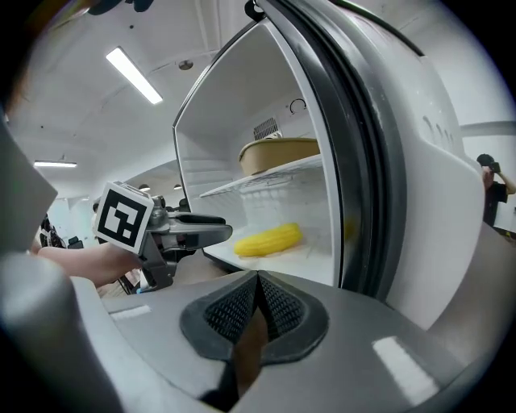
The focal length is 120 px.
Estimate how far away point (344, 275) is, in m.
0.096
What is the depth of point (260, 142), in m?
0.176
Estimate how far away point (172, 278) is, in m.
0.153
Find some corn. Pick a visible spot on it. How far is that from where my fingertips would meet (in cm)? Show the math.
Where the fingertips would meet: at (251, 265), depth ~ 10.7 cm
Corn: at (268, 239), depth ~ 25.4 cm
Ahead = object depth - fingertip depth = 25.4 - 10.7 = 14.7 cm
Right of the fingertips ~ 2.7 cm
Down from the fingertips ~ 1.5 cm
Total distance = sqrt(ahead**2 + right**2 + down**2) = sqrt(14.7**2 + 2.7**2 + 1.5**2) = 15.0 cm
